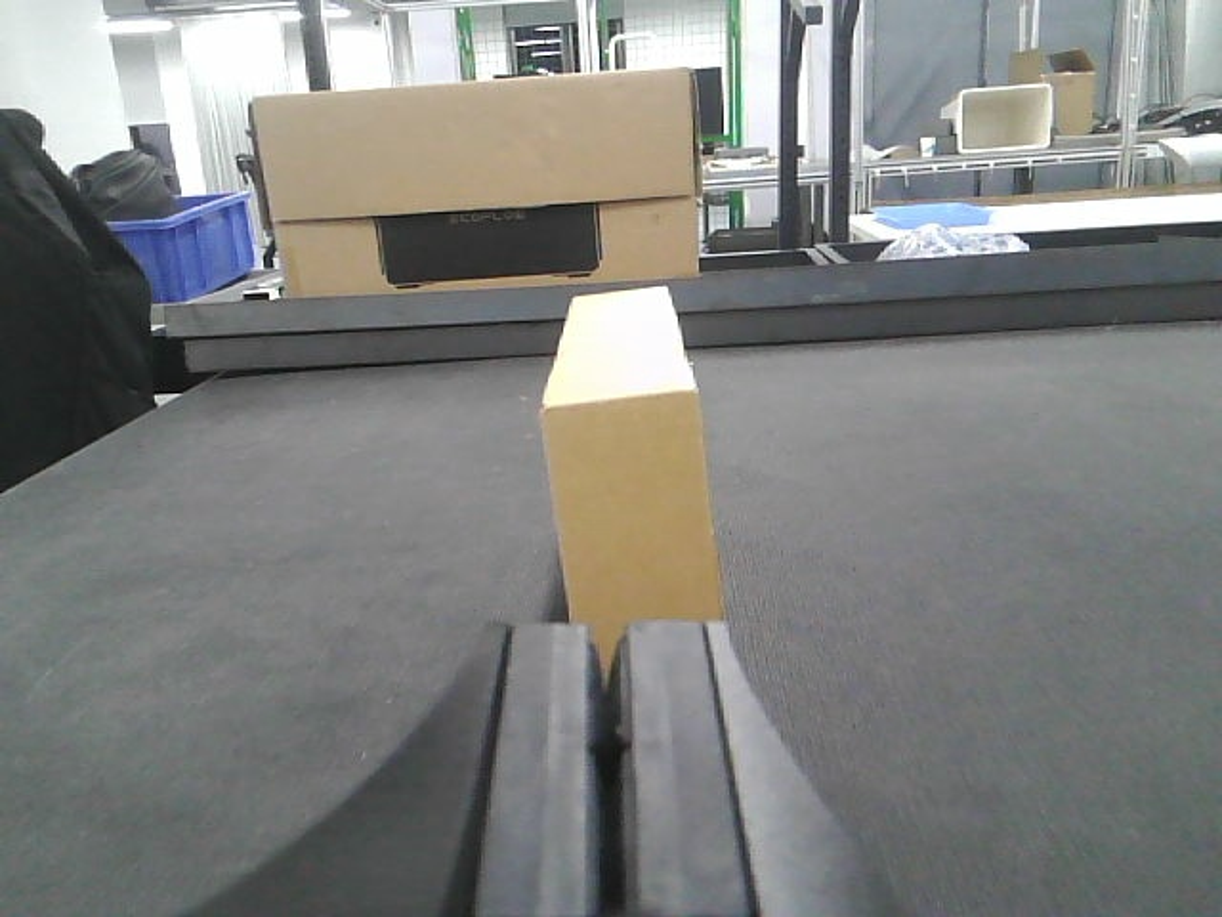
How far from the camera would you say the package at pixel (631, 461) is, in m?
0.305 m from the camera.
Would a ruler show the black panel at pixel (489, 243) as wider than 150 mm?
No
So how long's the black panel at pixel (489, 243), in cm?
I'd put the black panel at pixel (489, 243) at 24.2 cm.
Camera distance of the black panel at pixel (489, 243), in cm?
It's about 104.7 cm away.
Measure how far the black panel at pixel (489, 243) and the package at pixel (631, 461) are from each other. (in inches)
I'd say 30.7 in.
